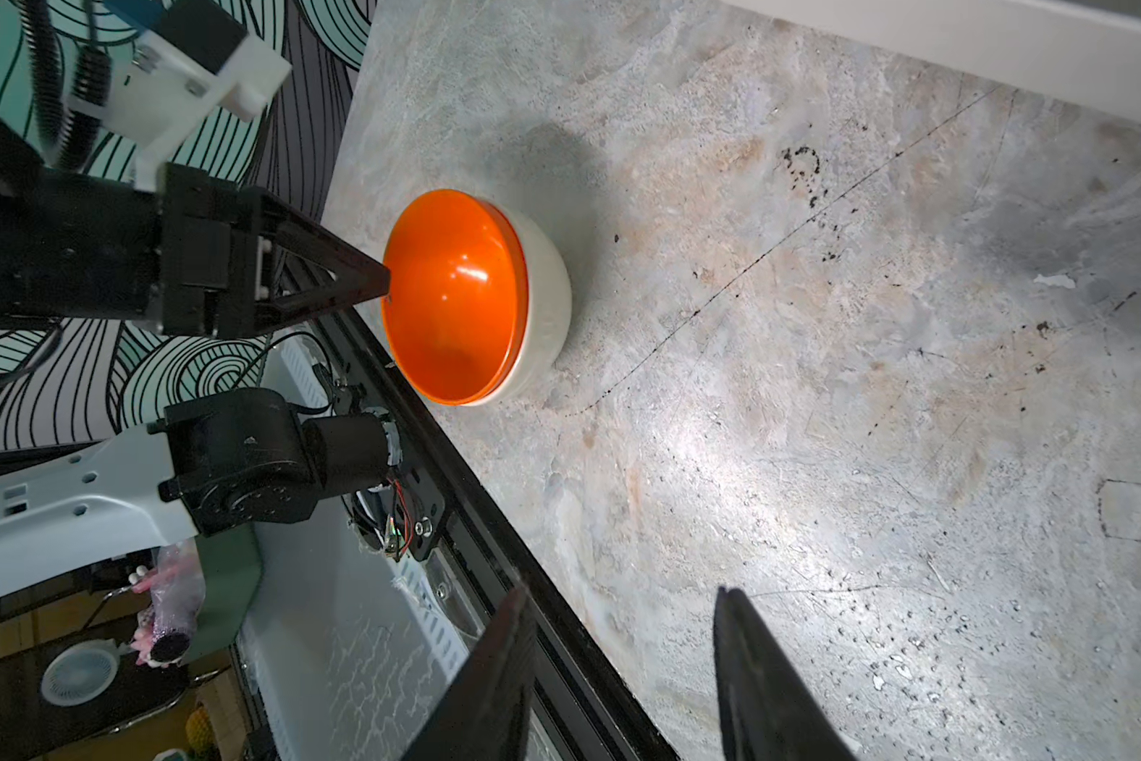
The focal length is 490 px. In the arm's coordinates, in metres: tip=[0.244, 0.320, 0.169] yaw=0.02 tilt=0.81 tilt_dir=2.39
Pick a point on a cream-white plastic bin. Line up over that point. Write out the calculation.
Cream-white plastic bin: pixel (961, 35)
Going straight down, the gripper lands at: (827, 474)
Error right in the image ≈ 0.057 m
Error up in the image ≈ 0.146 m
Image right, in the arm's axes = (cos(yaw), sin(yaw)) = (cos(0.02), sin(0.02)) = (1.000, 0.020)
Image up, in the arm's axes = (-sin(yaw), cos(yaw)) = (-0.020, 1.000)
Move = error right · image right + error up · image up = 0.057 · (1.000, 0.020) + 0.146 · (-0.020, 1.000) = (0.054, 0.147) m
Goal = tip + move = (0.244, 0.320) + (0.054, 0.147) = (0.298, 0.467) m
Length of the move = √(0.054² + 0.147²) = 0.157 m
Lined up before moving (within 0.02 m)? 0.157 ≥ 0.02, so no
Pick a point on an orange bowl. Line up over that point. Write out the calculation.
Orange bowl: pixel (448, 292)
Going straight down, the gripper lands at: (827, 474)
Error right in the image ≈ -0.208 m
Error up in the image ≈ 0.089 m
Image right, in the arm's axes = (cos(yaw), sin(yaw)) = (cos(0.02), sin(0.02)) = (1.000, 0.020)
Image up, in the arm's axes = (-sin(yaw), cos(yaw)) = (-0.020, 1.000)
Move = error right · image right + error up · image up = -0.208 · (1.000, 0.020) + 0.089 · (-0.020, 1.000) = (-0.210, 0.085) m
Goal = tip + move = (0.244, 0.320) + (-0.210, 0.085) = (0.034, 0.405) m
Length of the move = √((-0.210)² + 0.085²) = 0.227 m
Lined up before moving (within 0.02 m)? 0.227 ≥ 0.02, so no
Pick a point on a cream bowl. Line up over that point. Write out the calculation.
Cream bowl: pixel (546, 307)
Going straight down, the gripper lands at: (827, 474)
Error right in the image ≈ -0.130 m
Error up in the image ≈ 0.076 m
Image right, in the arm's axes = (cos(yaw), sin(yaw)) = (cos(0.02), sin(0.02)) = (1.000, 0.020)
Image up, in the arm's axes = (-sin(yaw), cos(yaw)) = (-0.020, 1.000)
Move = error right · image right + error up · image up = -0.130 · (1.000, 0.020) + 0.076 · (-0.020, 1.000) = (-0.132, 0.073) m
Goal = tip + move = (0.244, 0.320) + (-0.132, 0.073) = (0.112, 0.393) m
Length of the move = √((-0.132)² + 0.073²) = 0.151 m
Lined up before moving (within 0.02 m)? 0.151 ≥ 0.02, so no
